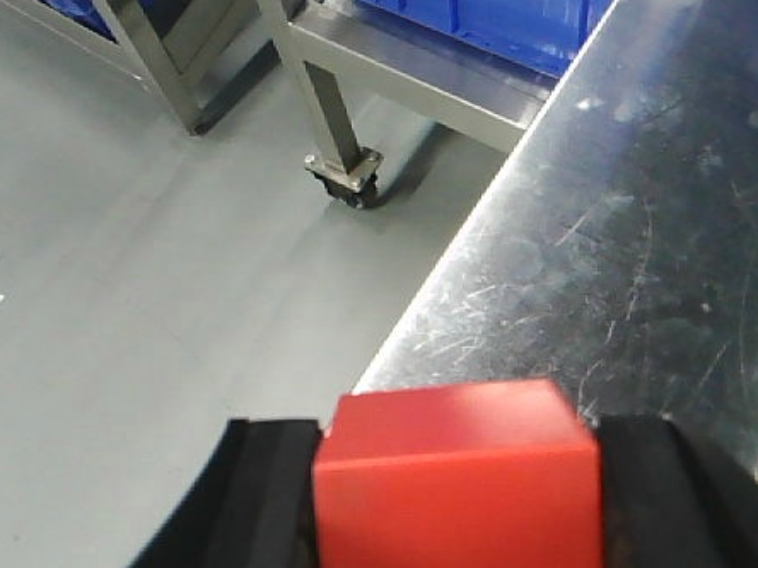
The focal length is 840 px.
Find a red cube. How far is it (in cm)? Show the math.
Location: (460, 497)
Opposite edges: (320, 542), (600, 530)
Size in the image = sqrt((600 - 320)**2 + (542 - 530)**2) = 280 px
True size ~ 3.3 cm
Distance from the camera = focal length * true size / size in the image = 840 * 3.3 / 280 = 9.9 cm
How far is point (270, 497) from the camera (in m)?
0.096
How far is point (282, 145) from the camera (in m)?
1.339
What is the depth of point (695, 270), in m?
0.288
